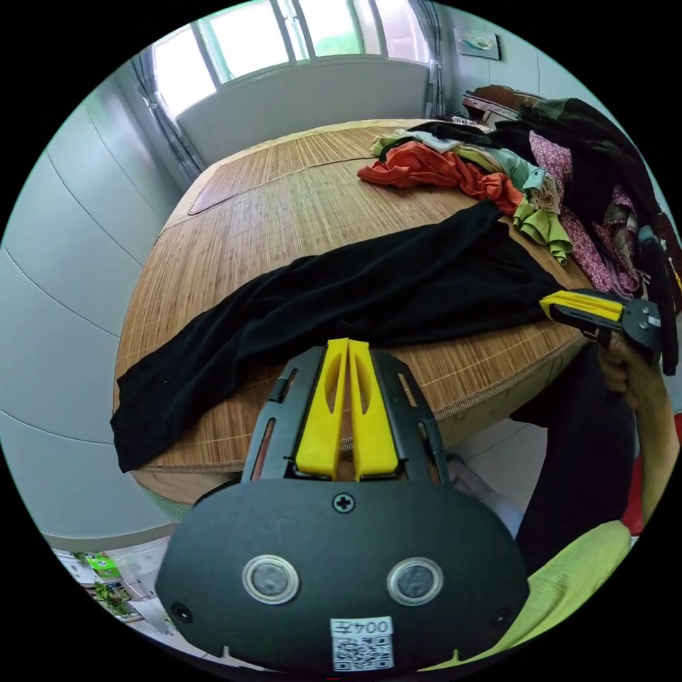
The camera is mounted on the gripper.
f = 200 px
Which is nearest the camera out of the point at (460, 224) and the point at (334, 209)? The point at (460, 224).
Please report the distance between the lens and the point at (484, 327). About 25.9 cm.
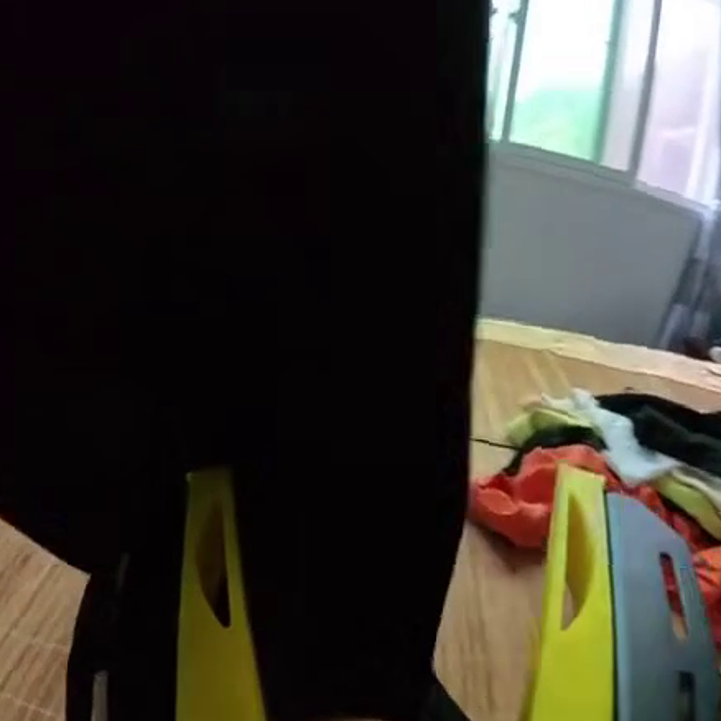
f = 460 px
Which is nearest the camera out of the point at (639, 206) and the point at (718, 560)? The point at (718, 560).
Please report the distance between the lens and the point at (466, 639). About 42.1 cm.
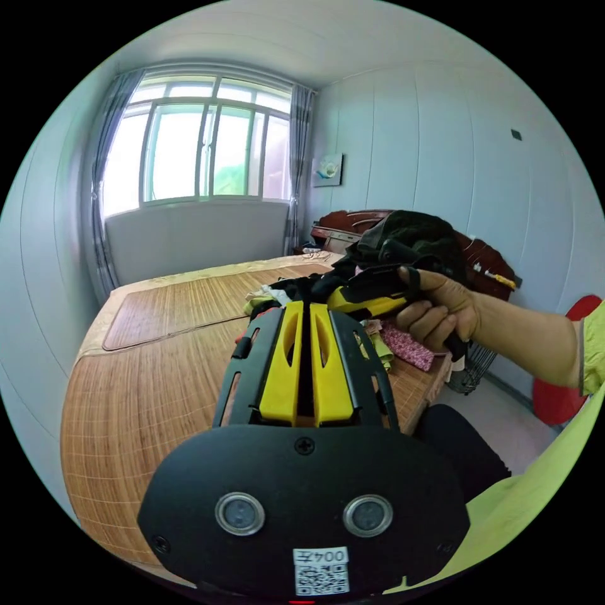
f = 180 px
Which is nearest the camera out of the point at (287, 201) and the point at (430, 203)? The point at (430, 203).
Please report the distance between the lens and the point at (258, 161). About 198.6 cm.
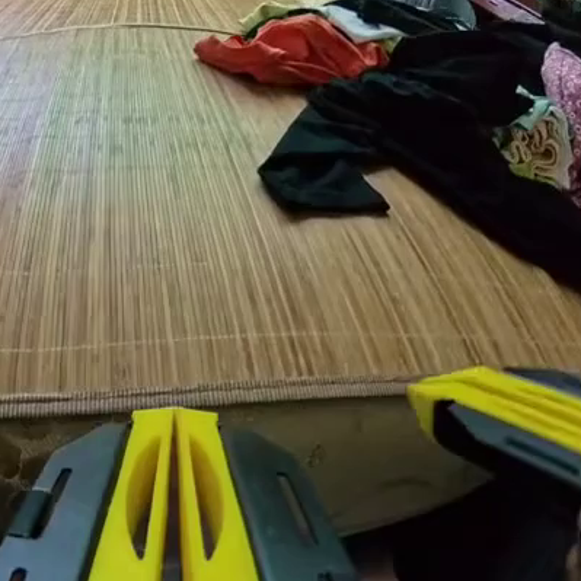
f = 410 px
Which is nearest the camera out of the point at (340, 214) and the point at (80, 207)? The point at (80, 207).
Please report the distance between the lens and the point at (226, 155). About 45.1 cm.
